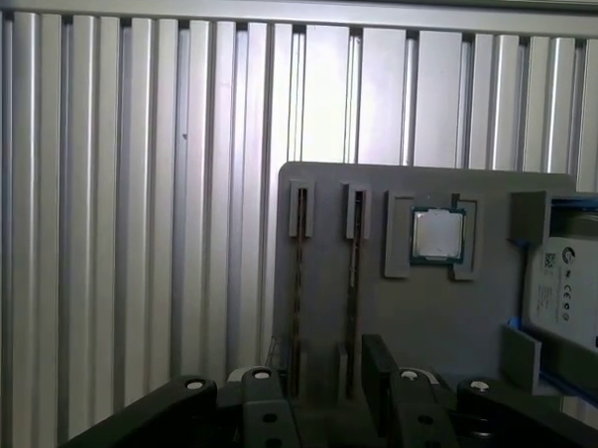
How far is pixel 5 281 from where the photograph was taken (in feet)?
0.894

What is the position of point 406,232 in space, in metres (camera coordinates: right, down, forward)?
(0.070, 0.006, 0.256)

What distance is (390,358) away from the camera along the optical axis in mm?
128

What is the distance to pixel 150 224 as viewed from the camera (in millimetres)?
272

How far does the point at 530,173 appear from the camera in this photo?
267 millimetres

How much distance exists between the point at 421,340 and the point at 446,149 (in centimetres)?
13.4

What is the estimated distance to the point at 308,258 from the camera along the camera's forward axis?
0.878 feet

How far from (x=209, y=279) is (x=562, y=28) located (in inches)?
11.87

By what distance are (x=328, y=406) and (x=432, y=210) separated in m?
0.153

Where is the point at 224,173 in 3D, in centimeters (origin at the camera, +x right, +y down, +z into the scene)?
(-5.1, -3.5, 27.1)

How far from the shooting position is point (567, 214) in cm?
22.7

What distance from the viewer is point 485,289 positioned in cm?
26.9

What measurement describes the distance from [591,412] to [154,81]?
0.392 meters

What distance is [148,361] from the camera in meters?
0.276

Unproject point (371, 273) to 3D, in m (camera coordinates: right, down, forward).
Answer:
(0.049, 0.034, 0.268)

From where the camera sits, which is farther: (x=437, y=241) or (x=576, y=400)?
(x=576, y=400)

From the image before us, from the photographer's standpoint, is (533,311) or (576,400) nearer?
(533,311)

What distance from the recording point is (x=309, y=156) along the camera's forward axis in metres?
0.271

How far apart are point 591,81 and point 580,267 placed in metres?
0.144

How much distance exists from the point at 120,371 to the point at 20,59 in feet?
0.744
